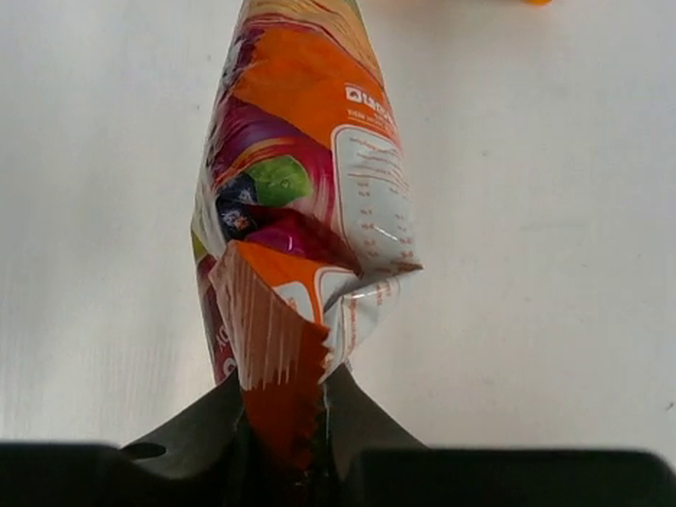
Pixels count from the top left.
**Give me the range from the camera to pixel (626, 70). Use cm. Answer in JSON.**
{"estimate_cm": 49.6}

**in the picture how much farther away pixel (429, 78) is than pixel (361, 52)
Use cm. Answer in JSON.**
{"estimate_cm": 28.5}

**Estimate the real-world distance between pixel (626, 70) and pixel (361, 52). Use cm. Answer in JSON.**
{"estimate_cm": 44.7}

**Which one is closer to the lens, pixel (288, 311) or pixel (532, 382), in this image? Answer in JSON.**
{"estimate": "pixel (288, 311)"}

